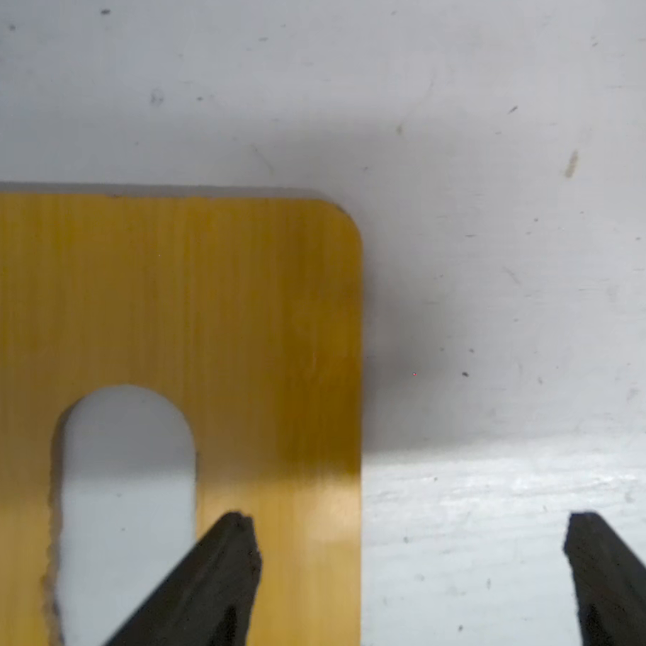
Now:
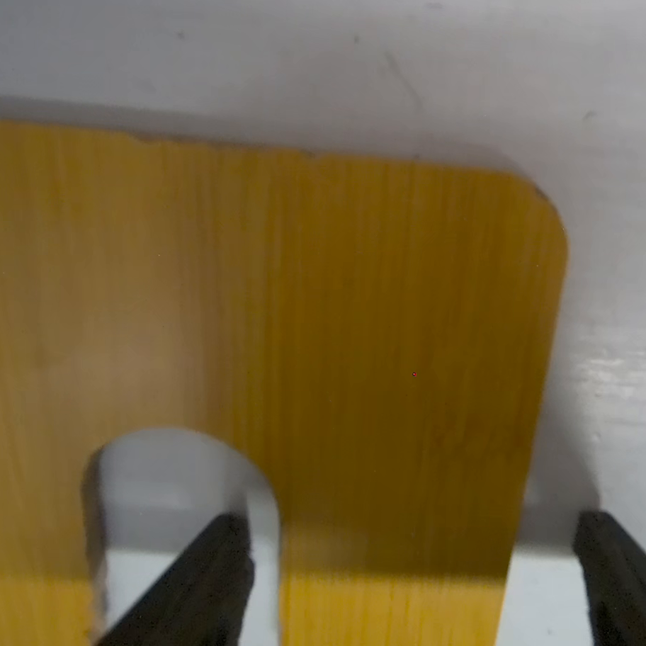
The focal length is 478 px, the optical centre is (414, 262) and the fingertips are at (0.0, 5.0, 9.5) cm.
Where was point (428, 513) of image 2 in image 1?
[299, 431]
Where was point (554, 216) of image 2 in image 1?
[350, 220]
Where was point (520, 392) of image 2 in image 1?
[349, 335]
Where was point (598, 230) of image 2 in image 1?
[381, 231]
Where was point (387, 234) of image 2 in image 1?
[256, 240]
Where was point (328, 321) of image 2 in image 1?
[223, 298]
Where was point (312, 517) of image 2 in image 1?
[217, 439]
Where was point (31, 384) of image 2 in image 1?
[25, 362]
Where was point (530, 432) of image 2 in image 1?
[358, 362]
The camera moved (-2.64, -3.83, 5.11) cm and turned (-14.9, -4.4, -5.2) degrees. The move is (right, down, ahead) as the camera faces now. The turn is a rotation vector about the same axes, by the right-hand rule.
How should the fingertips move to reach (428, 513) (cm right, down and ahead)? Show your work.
In image 1: (299, 431)
Lens distortion: small
With the camera's turn undone = (299, 431) rotated by (14.9, 4.4, 5.2) degrees = (334, 290)
Disparity in y = 290 − 513 = -223 px
Pixels from centre = 290 − 262 = 28 px
Depth = (focal length × move down − pixels from centre × move ahead) / disparity = (478 × (-3.83) − 28 × 5.11) / (-223) = (-1830.74 − 143.08) / (-223) = -1973.82 / (-223) = 8.9 cm
Right of the camera ≈ 0.3 cm
Down from the camera ≈ 4.3 cm
From the fingertips = (right, down, depth) − fingertips = (0.3, 4.3, 8.9) − (0.0, 5.0, 9.5) = (0.3, -0.7, -0.6) cm
Is that point where the fingertips would close? yes
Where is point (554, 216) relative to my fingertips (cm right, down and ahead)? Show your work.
In image 1: (350, 220)
Lens distortion: small
With the camera's turn undone = (350, 220) rotated by (14.9, 4.4, 5.2) degrees = (395, 85)
Disparity in x = 395 − 554 = -159 px
Pixels from centre = 395 − 414 = -19 px
Depth = (focal length × move right − pixels from centre × move ahead) / disparity = (478 × (-2.64) − (-19) × 5.11) / (-159) = (-1261.92 − (-97.09)) / (-159) = -1164.83 / (-159) = 7.3 cm
Right of the camera = (x − centre x) × depth / focal length = (554 − 414) × 7.3 / 478 = 2.1 cm
Down from the camera = (y − centre y) × depth / focal length = (216 − 262) × 7.3 / 478 = -0.7 cm
From the fingertips = (right, down, depth) − fingertips = (2.1, -0.7, 7.3) − (0.0, 5.0, 9.5) = (2.1, -5.7, -2.2) cm
Is that point where the fingertips would close? no
